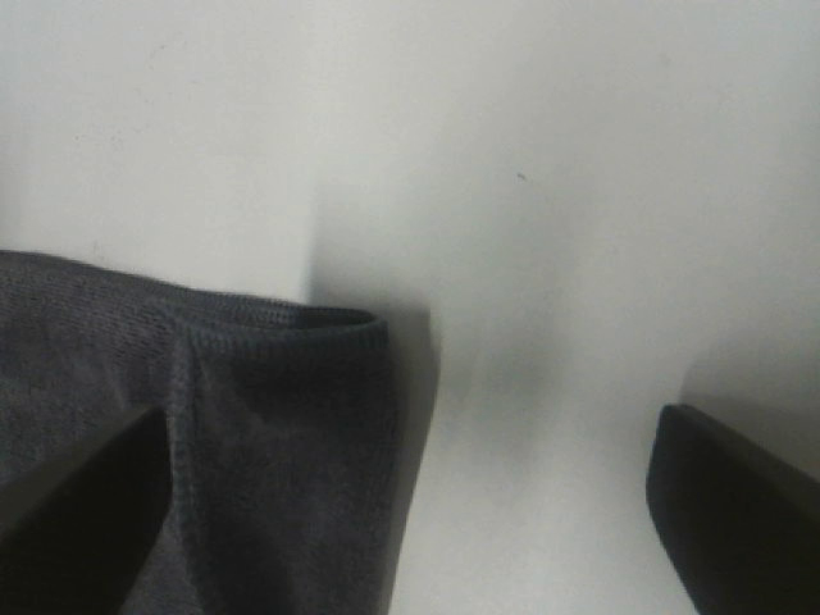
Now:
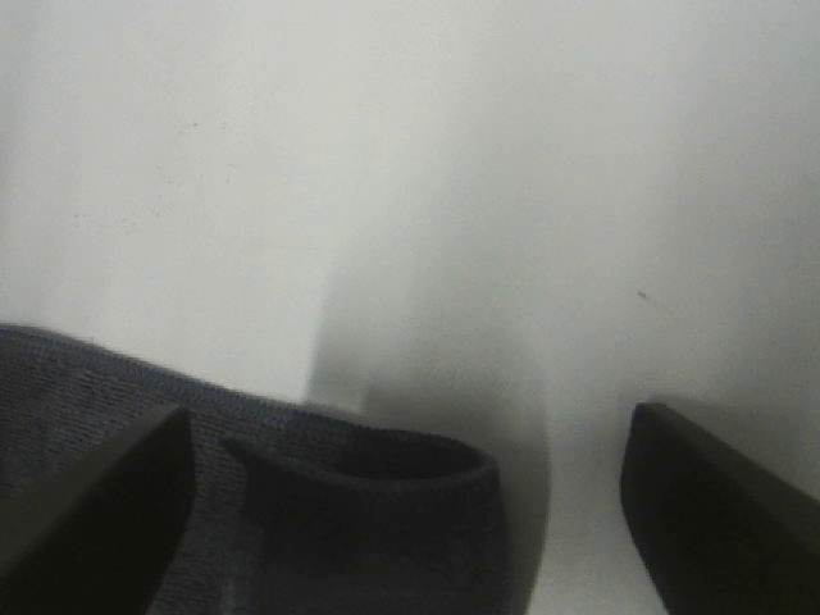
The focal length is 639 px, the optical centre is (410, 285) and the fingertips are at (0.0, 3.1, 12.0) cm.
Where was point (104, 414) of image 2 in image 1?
[88, 308]
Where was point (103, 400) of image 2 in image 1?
[88, 296]
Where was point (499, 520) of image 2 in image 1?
[377, 367]
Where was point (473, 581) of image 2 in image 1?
[359, 417]
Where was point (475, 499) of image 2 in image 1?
[353, 346]
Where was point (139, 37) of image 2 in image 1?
out of view
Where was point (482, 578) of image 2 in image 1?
[367, 415]
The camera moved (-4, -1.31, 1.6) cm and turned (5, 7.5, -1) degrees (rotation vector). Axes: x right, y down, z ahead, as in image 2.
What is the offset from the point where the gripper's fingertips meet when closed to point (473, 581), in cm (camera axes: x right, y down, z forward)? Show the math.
In image 1: (359, 417)
Lens distortion: small
Corrected for the turn = (359, 417) rotated by (-5, -7.5, 1) degrees = (268, 478)
Shift in x = 268 - 473 = -205 px
Pixels from centre = 268 - 410 = -142 px
Depth = (focal length * move right - pixels from centre * move ahead) / shift = (639 * (-4) - (-142) * 1.6) / (-205) = (-2556 - (-227.2)) / (-205) = -2328.8 / (-205) = 11.4 cm
Right of the camera = (x - centre x) * depth / focal length = (473 - 410) * 11.4 / 639 = 1.1 cm
Down from the camera = (y - centre y) * depth / focal length = (581 - 285) * 11.4 / 639 = 5.3 cm
From the fingertips = (right, down, depth) - fingertips = (1.1, 5.3, 11.4) - (0.0, 3.1, 12.0) = (1.1, 2.2, -0.6) cm
Between the fingers? maybe
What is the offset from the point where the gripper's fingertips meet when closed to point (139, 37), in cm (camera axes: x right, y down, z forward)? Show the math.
In image 1: out of view, so can't triangulate
Depth: about 17.6 cm
Right of the camera = (x - centre x) * depth / focal length = (139 - 410) * 17.6 / 639 = -7.5 cm
Down from the camera = (y - centre y) * depth / focal length = (37 - 285) * 17.6 / 639 = -6.8 cm
From the fingertips = (right, down, depth) - fingertips = (-7.5, -6.8, 17.6) - (0.0, 3.1, 12.0) = (-7.5, -9.9, 5.6) cm
Between the fingers? no
